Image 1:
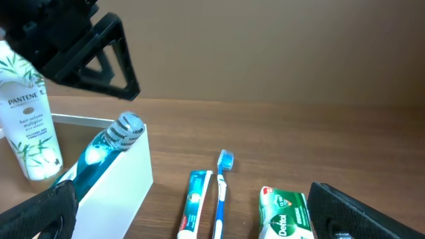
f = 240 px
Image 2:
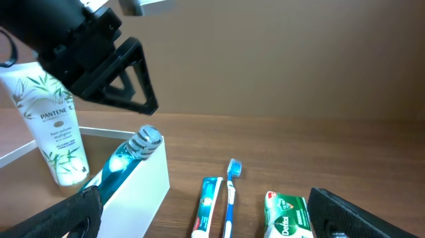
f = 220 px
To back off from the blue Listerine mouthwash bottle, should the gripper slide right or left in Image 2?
right
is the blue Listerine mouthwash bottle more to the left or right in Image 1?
left
